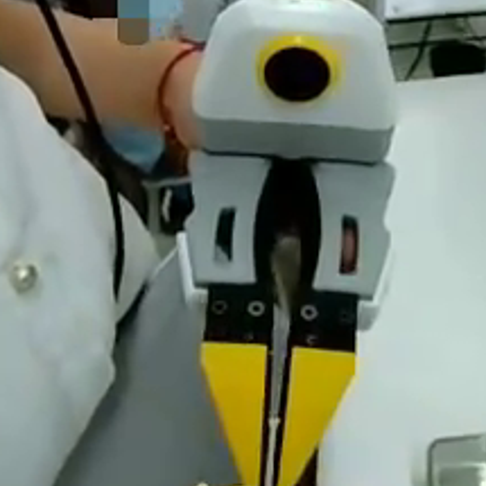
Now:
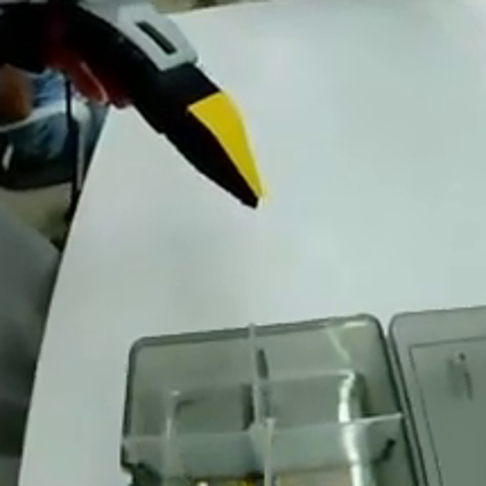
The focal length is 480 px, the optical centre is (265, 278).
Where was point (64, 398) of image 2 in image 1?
[347, 475]
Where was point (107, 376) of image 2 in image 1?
[382, 457]
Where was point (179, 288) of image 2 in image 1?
[431, 384]
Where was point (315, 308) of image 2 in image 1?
out of view
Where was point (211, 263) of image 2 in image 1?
[453, 364]
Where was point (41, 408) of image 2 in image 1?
[328, 482]
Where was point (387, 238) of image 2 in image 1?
out of view
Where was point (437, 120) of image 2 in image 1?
out of view
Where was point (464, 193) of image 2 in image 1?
out of view
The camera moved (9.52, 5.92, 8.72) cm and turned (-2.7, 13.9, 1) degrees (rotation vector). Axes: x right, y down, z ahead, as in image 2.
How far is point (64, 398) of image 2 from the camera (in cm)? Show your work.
Same point in image 1: (347, 475)
Lens distortion: too large to triangulate
Depth ≈ 24.8 cm
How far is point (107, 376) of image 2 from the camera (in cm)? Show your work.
Same point in image 1: (382, 457)
Lens distortion: too large to triangulate
Depth ≈ 25.6 cm
